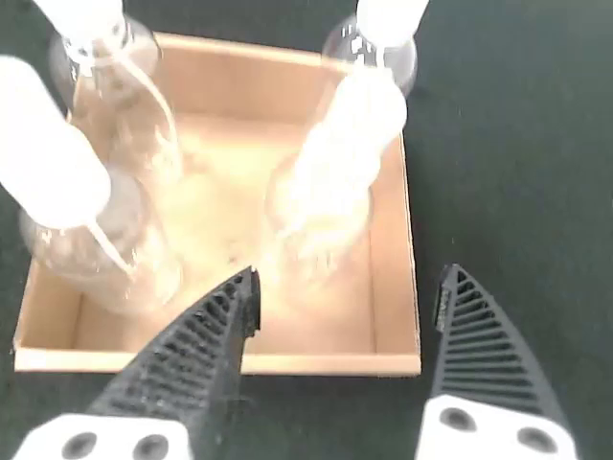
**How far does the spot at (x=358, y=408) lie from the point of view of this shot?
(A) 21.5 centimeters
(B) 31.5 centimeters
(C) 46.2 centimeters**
(A)

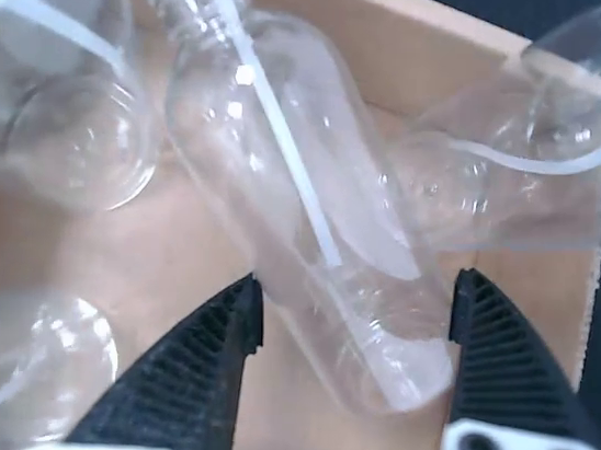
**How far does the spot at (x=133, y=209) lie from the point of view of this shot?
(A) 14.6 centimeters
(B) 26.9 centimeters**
(A)

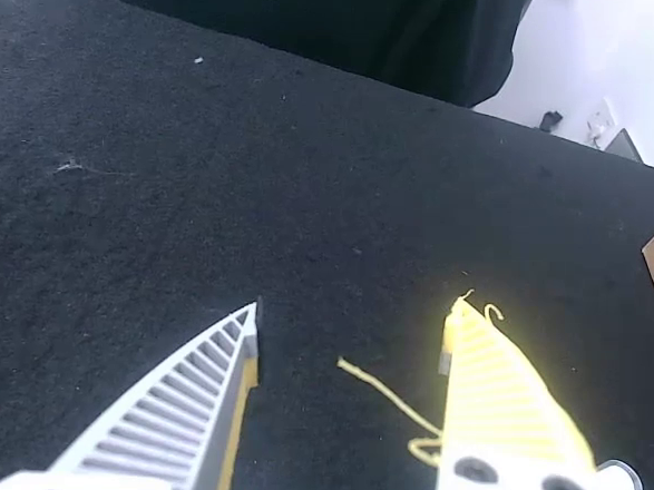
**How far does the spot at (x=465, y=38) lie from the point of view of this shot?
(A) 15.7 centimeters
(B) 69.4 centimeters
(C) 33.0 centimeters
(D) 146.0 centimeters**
(B)

